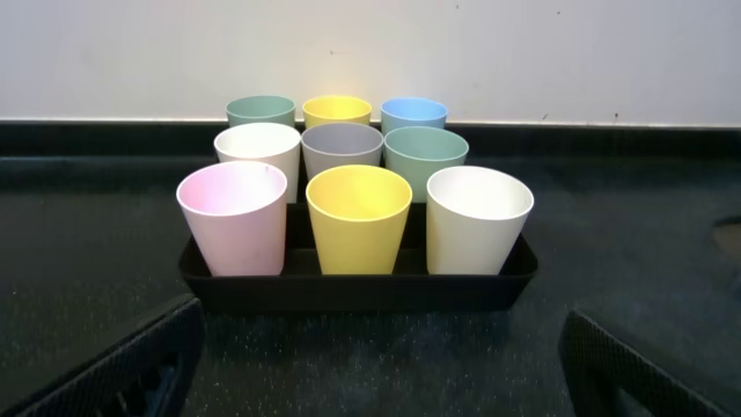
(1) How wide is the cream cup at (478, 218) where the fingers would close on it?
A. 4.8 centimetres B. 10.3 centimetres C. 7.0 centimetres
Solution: C.
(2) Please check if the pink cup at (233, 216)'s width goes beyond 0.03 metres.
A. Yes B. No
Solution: A.
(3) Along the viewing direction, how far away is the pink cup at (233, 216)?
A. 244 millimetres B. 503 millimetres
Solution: A.
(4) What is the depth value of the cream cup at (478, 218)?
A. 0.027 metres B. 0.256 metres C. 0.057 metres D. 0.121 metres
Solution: B.
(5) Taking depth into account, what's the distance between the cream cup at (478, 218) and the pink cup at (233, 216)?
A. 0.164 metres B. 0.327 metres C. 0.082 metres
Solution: A.
